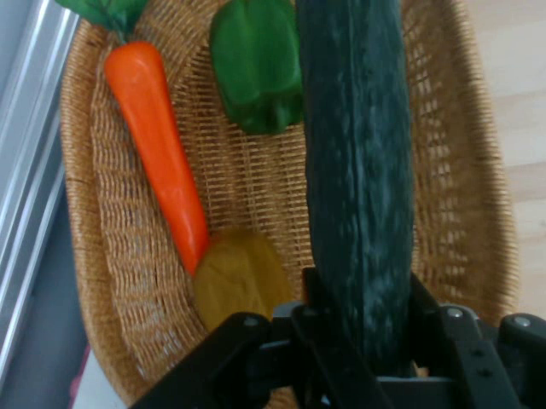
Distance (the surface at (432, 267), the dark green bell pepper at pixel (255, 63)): 17.6 cm.
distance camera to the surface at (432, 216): 34.4 cm.
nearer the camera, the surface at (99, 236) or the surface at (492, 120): The surface at (492, 120).
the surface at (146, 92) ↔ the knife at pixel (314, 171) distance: Not visible.
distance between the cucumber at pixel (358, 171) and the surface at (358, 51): 3.1 cm.
